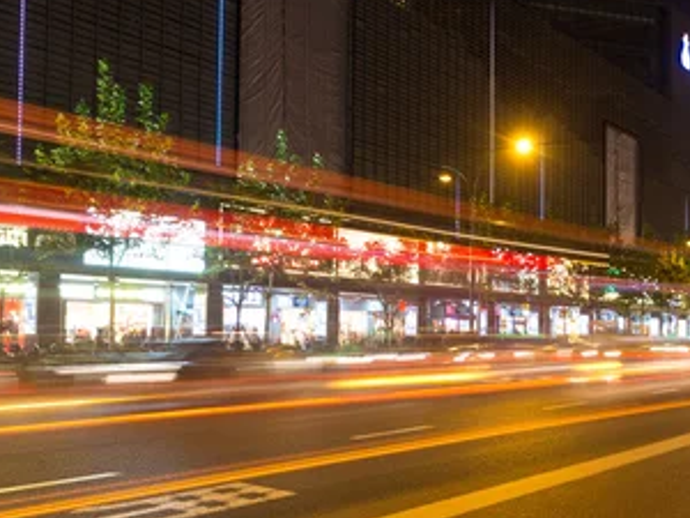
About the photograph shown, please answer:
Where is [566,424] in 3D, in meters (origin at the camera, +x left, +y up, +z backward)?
(-3.91, -2.92, -14.68)

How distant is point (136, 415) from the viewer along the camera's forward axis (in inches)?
609

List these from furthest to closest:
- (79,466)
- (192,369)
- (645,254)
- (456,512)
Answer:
(645,254)
(192,369)
(79,466)
(456,512)

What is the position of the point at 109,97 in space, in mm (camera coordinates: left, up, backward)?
(8977, 6133, -33568)

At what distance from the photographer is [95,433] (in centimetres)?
1292

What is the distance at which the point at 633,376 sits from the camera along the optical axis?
28.7m

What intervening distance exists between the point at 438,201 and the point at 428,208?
4.44 ft

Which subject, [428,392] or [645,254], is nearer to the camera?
[428,392]

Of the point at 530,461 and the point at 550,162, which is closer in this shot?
the point at 530,461

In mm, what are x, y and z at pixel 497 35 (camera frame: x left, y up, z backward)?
(-11677, 16897, -64928)

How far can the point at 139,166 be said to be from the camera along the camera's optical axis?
3344 centimetres

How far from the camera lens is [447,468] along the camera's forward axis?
10129mm

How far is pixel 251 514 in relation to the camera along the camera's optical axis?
764cm

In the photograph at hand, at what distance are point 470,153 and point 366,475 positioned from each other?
52.6 metres

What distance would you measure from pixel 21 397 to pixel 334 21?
3697 cm

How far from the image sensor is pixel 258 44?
46.6 meters

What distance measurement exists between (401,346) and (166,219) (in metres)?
15.2

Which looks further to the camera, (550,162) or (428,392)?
(550,162)

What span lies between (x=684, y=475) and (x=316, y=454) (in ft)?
15.1

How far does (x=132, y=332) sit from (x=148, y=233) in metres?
7.10

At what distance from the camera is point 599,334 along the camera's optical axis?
69.0 m

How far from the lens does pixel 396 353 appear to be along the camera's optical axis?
39019 mm

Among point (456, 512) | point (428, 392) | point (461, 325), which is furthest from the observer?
point (461, 325)
